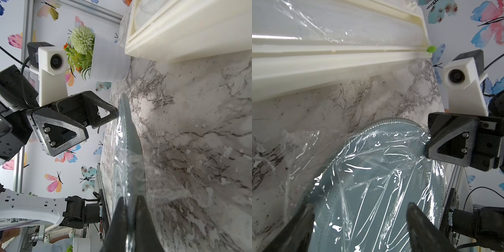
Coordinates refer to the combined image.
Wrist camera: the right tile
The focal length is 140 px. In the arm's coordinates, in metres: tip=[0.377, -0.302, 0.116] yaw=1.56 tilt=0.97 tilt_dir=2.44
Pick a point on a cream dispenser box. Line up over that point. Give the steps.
Cream dispenser box: at (307, 54)
Where the gripper would land: (300, 188)
Error right in the picture ≈ -0.036 m (measured in the arm's xy plane; from this camera angle, the point appears right of the landing spot)
Error up in the picture ≈ 0.101 m
Picture right, in the arm's axes = (cos(yaw), sin(yaw)) = (cos(1.56), sin(1.56)) = (0.011, 1.000)
Picture up, in the arm's axes = (-sin(yaw), cos(yaw)) = (-1.000, 0.011)
Move = error right × picture right + error up × picture up = -0.036 × (0.011, 1.000) + 0.101 × (-1.000, 0.011) = (-0.101, -0.035) m
Goal = tip + move = (0.377, -0.302) + (-0.101, -0.035) = (0.276, -0.337) m
Distance to move = √((-0.101)² + (-0.035)²) = 0.107 m
Already lined up (within 0.02 m)? 0.107 ≥ 0.02, so no
